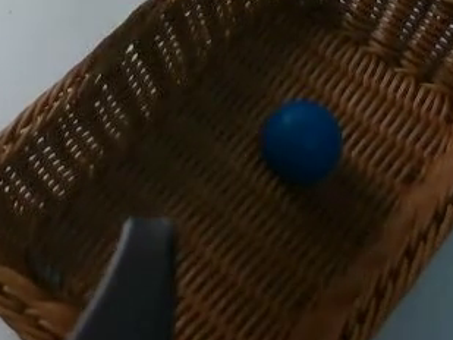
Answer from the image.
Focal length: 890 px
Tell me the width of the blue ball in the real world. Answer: about 4.1 cm
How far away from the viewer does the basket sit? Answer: about 57.1 cm
